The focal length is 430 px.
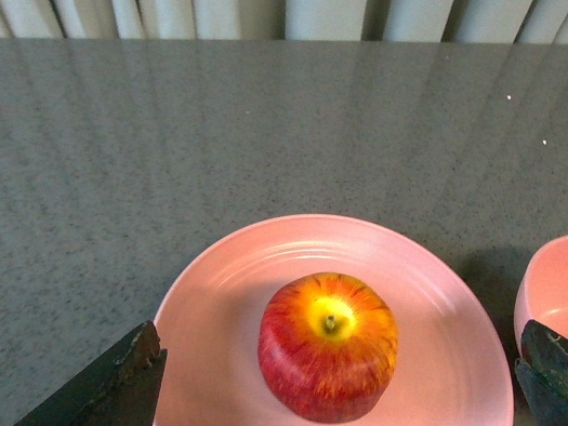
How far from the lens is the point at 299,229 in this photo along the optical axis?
0.290 m

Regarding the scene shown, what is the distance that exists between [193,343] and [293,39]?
1.433ft

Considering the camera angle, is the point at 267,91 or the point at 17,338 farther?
the point at 267,91

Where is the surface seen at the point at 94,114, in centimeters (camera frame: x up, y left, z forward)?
(9.2, 17.6, 41.0)

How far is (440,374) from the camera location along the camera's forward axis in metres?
0.241

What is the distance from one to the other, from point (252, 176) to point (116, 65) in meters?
0.231

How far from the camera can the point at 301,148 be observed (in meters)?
0.394

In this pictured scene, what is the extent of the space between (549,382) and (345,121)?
1.210ft

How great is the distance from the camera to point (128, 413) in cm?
8.2

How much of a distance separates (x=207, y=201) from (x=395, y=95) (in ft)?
0.841

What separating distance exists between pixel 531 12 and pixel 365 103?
30.0 cm

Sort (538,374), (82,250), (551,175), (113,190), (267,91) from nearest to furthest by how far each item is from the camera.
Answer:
(538,374)
(82,250)
(113,190)
(551,175)
(267,91)

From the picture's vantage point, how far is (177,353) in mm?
231

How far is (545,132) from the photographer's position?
1.463 ft

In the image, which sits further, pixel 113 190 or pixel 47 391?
pixel 113 190

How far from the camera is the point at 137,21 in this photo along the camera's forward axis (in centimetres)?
50.3

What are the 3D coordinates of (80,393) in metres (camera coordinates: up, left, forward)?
(-0.031, 0.035, 0.073)

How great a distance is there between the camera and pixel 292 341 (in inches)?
7.33

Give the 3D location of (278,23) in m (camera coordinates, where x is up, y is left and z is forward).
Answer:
(0.239, 0.006, 0.555)

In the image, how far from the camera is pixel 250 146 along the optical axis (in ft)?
1.285

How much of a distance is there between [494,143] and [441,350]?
0.847ft

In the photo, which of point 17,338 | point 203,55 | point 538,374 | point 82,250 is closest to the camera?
point 538,374

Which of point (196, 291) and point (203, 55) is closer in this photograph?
point (196, 291)
